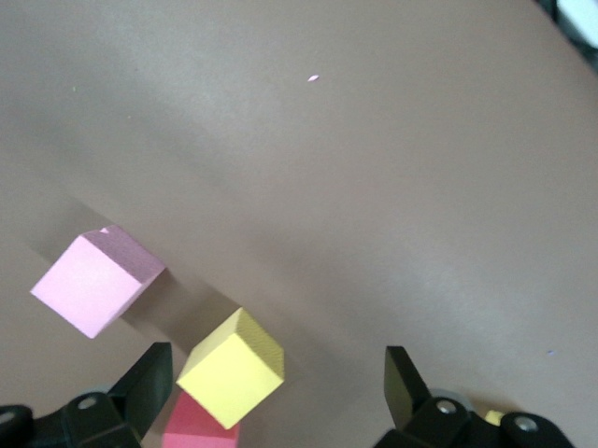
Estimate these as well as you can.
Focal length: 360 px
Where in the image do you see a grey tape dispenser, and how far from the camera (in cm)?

There isn't a grey tape dispenser in this view.

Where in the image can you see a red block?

(198,427)

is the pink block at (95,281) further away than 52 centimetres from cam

No

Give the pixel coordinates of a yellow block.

(231,368)

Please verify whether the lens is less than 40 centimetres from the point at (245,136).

Yes

